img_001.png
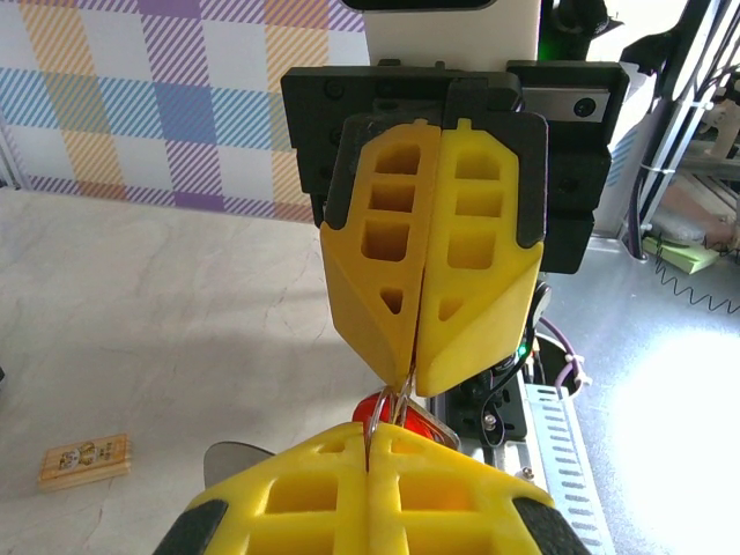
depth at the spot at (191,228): 64.9 cm.
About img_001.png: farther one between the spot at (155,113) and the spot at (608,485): The spot at (155,113).
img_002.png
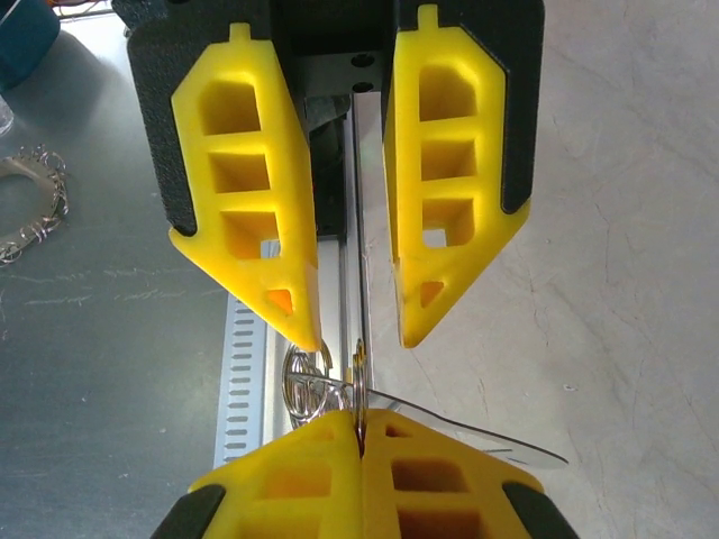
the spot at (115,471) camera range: 37.7 cm.
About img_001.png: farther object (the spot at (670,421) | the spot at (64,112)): The spot at (64,112).
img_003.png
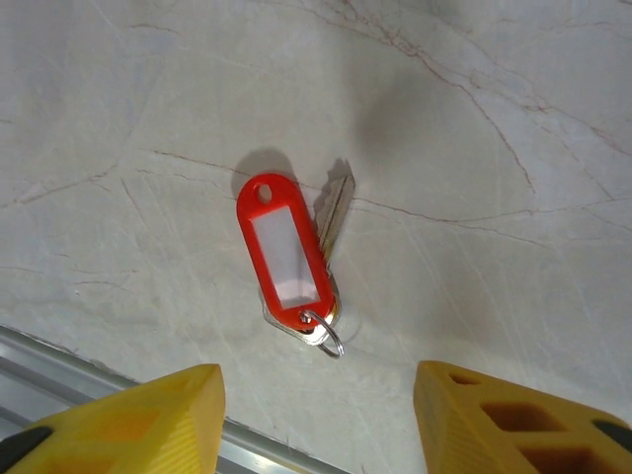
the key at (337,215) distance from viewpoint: 11.1 cm.
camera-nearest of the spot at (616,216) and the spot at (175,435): The spot at (175,435).
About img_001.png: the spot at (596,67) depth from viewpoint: 12.7 cm.
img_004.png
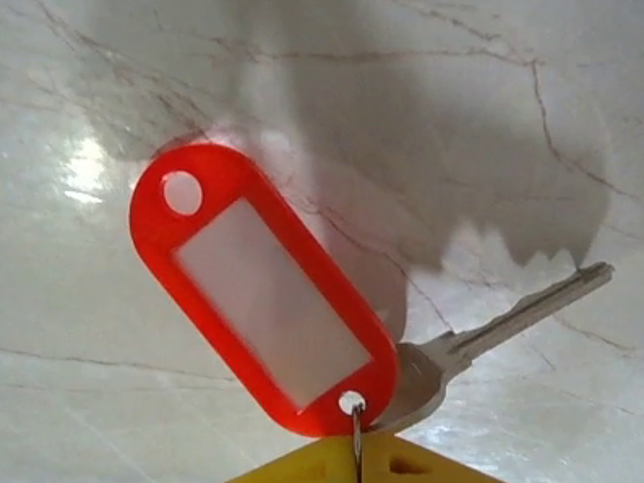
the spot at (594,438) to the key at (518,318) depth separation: 2.1 cm.
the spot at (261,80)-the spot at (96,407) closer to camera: The spot at (261,80).
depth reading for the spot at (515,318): 11.3 cm.
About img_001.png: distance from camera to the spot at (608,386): 45.5 cm.
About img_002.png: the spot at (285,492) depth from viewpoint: 7.2 cm.
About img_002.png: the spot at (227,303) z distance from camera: 42.7 cm.
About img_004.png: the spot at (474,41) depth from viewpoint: 8.4 cm.
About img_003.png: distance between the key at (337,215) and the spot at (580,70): 6.6 cm.
